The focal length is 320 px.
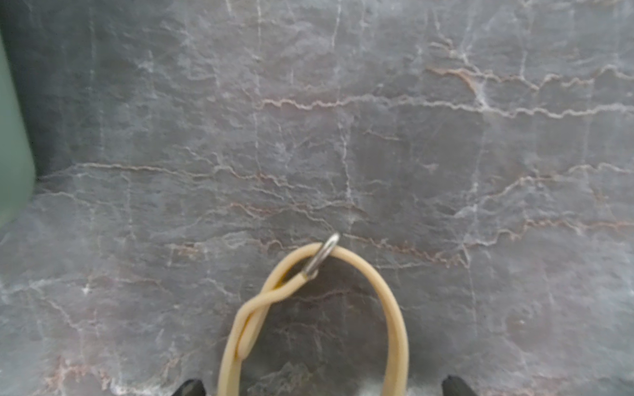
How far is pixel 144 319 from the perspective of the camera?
0.101 m

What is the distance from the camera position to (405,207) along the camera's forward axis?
103 mm

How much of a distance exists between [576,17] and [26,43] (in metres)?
0.173

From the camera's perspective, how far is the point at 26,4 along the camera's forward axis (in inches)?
4.04

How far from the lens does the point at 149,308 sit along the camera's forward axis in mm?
101

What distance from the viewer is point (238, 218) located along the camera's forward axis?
0.102 meters

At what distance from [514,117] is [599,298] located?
0.063 meters

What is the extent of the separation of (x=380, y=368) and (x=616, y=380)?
0.080 m

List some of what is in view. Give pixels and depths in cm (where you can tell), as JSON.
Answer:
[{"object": "silver buckle ring", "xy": [324, 252]}, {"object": "beige-strapped task watch", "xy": [400, 353], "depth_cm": 9.8}]

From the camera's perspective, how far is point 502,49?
0.104 meters

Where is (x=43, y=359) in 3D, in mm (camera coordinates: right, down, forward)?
(-88, 49, 101)

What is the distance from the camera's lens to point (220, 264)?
0.334ft

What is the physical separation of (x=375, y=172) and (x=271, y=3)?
5.9 cm

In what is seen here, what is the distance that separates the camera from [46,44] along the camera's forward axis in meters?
0.102

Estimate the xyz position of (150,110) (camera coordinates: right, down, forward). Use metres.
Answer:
(-0.052, -0.025, 0.103)
